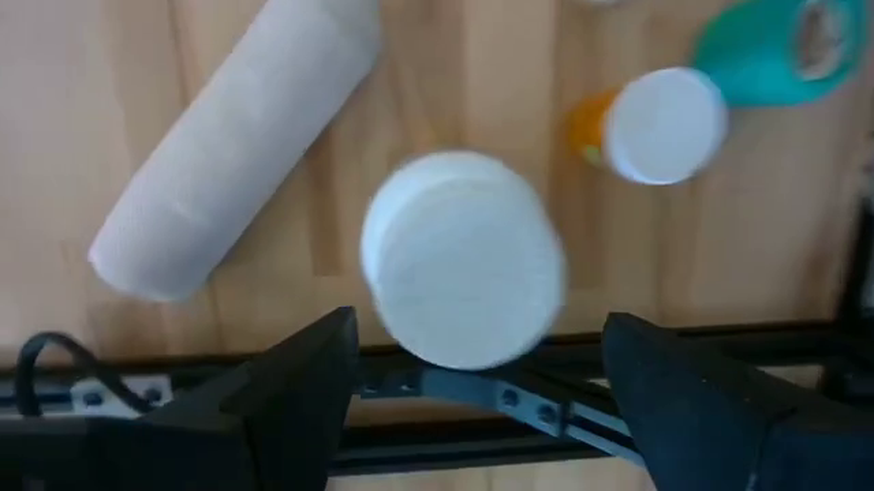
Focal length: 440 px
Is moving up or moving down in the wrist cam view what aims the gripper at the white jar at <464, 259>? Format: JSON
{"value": "up"}

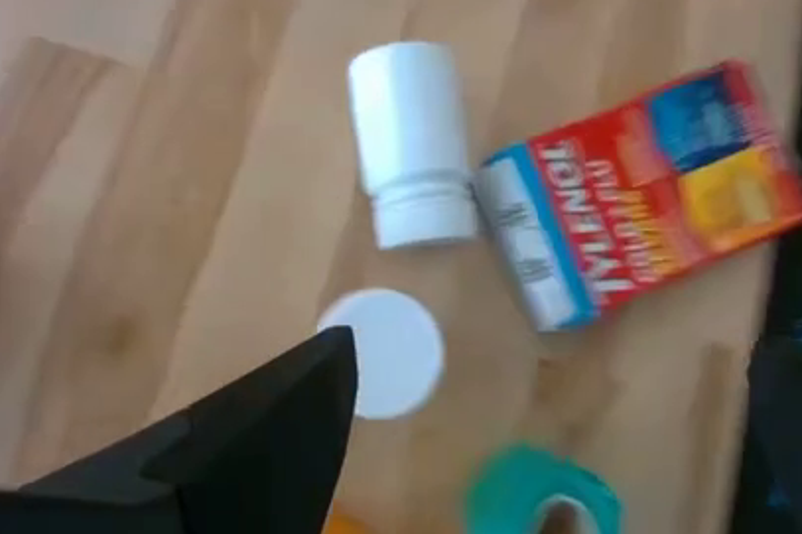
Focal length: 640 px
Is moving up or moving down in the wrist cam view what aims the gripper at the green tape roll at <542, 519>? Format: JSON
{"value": "down"}

